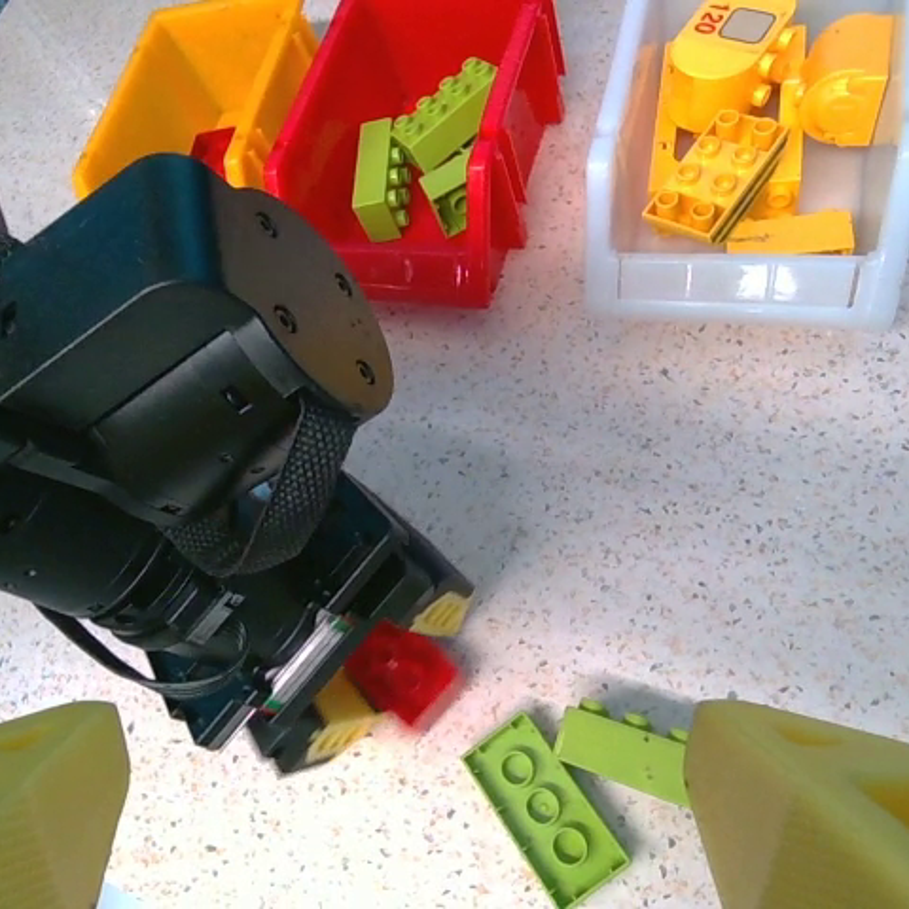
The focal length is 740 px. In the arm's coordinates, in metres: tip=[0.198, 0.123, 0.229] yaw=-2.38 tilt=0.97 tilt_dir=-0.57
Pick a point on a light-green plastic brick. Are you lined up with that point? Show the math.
Light-green plastic brick: pixel (572, 851)
Going straight down, the gripper lands at: (596, 801)
Error right in the picture ≈ -0.011 m
Error up in the picture ≈ -0.016 m
Picture right, in the arm's axes = (cos(yaw), sin(yaw)) = (cos(-2.38), sin(-2.38)) = (-0.724, -0.690)
Picture up, in the arm's axes = (-sin(yaw), cos(yaw)) = (0.690, -0.724)
Move = error right × picture right + error up × picture up = -0.011 × (-0.724, -0.690) + (-0.016) × (0.690, -0.724) = (-0.003, 0.019) m
Goal = tip + move = (0.198, 0.123) + (-0.003, 0.019) = (0.195, 0.142) m
Length of the move = √((-0.003)² + 0.019²) = 0.019 m
Lined up (within 0.02 m)? 0.019 < 0.02, so yes
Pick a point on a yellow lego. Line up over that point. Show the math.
Yellow lego: pixel (716, 180)
Going straight down, the gripper lands at: (596, 801)
Error right in the picture ≈ 0.084 m
Error up in the picture ≈ 0.232 m
Picture right, in the arm's axes = (cos(yaw), sin(yaw)) = (cos(-2.38), sin(-2.38)) = (-0.724, -0.690)
Picture up, in the arm's axes = (-sin(yaw), cos(yaw)) = (0.690, -0.724)
Move = error right × picture right + error up × picture up = 0.084 × (-0.724, -0.690) + 0.232 × (0.690, -0.724) = (0.099, -0.226) m
Goal = tip + move = (0.198, 0.123) + (0.099, -0.226) = (0.297, -0.103) m
Length of the move = √(0.099² + (-0.226)²) = 0.247 m
Lined up before the move (within 0.02 m)? 0.247 ≥ 0.02, so no
